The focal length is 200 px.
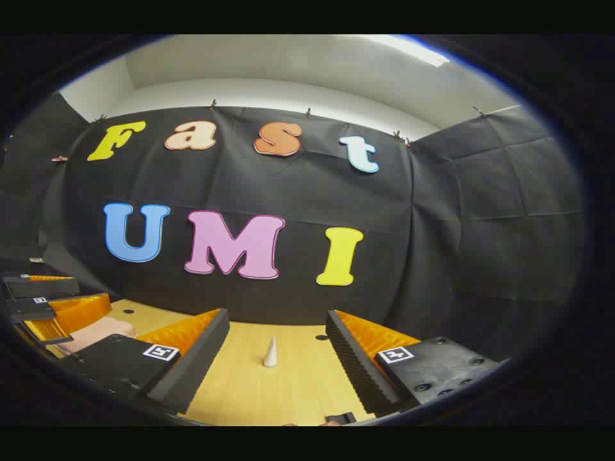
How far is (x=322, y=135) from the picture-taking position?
0.764m

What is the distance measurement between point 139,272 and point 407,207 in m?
1.313

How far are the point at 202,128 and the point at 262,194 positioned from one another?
459mm

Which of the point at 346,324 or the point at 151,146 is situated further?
the point at 151,146

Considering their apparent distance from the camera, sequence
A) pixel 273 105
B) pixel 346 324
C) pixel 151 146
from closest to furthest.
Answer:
pixel 346 324, pixel 151 146, pixel 273 105

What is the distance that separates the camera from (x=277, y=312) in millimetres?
747

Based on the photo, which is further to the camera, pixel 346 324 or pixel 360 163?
pixel 360 163

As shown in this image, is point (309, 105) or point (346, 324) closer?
point (346, 324)

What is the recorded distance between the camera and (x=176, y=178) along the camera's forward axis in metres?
0.609

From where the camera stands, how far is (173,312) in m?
0.658

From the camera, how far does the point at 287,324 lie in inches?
30.05

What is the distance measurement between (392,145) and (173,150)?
3.487ft

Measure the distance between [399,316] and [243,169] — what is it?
107.0cm

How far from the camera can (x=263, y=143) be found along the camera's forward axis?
0.710 m

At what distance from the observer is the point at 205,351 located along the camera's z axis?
7.4 centimetres

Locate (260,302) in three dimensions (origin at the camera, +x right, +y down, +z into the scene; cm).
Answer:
(-18.5, 33.3, 72.5)

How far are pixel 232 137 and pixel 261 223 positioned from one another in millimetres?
430

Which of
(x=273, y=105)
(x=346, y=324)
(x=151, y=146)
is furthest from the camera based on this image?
(x=273, y=105)

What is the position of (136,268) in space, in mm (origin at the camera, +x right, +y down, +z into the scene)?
(-732, 172, 566)

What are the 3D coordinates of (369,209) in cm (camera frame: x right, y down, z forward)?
(27.5, -10.7, 81.9)

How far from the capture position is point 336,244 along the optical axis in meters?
0.786

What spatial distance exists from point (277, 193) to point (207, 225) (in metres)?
0.296

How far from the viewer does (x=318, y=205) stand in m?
0.759
